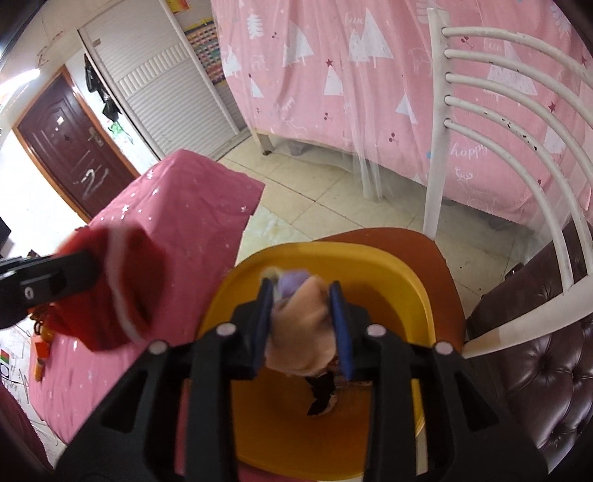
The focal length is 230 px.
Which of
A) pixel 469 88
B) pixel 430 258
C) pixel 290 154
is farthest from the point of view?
pixel 290 154

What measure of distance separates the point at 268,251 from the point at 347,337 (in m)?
0.180

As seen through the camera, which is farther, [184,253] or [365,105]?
[365,105]

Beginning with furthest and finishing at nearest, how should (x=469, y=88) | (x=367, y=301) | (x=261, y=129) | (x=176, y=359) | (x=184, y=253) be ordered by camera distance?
(x=261, y=129), (x=469, y=88), (x=367, y=301), (x=184, y=253), (x=176, y=359)

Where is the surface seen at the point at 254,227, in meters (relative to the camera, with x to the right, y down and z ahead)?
(-0.265, -0.034, 1.271)

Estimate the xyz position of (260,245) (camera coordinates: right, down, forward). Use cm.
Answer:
(-21.2, 5.9, 117.8)

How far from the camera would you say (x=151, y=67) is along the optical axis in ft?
3.870

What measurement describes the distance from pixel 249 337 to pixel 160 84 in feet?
6.990

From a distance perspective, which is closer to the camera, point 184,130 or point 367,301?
point 367,301

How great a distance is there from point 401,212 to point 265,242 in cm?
69.6

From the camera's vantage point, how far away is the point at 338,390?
0.967 feet

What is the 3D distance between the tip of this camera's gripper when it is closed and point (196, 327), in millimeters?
123

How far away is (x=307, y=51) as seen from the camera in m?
0.782

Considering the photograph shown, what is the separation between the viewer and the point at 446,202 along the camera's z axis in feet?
3.058

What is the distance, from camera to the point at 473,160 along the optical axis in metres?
0.558

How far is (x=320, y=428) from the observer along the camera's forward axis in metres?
0.253

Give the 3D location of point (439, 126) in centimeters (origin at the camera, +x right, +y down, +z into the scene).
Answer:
(20.4, -15.9, 26.5)

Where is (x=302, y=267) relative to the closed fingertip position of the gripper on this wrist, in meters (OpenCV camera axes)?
(0.000, 0.001, 0.124)

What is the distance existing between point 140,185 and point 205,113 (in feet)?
6.277

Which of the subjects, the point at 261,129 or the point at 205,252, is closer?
the point at 205,252

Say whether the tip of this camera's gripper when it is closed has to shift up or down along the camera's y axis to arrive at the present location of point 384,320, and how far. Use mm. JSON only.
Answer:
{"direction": "down", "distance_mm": 70}

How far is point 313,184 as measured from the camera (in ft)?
4.340

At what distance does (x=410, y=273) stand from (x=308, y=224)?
96.3 centimetres

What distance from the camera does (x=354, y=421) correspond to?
24.8cm

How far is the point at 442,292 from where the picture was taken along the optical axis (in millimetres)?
351

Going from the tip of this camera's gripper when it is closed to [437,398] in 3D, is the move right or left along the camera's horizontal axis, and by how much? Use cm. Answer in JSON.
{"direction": "right", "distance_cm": 4.0}

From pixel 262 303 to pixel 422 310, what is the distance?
148 mm
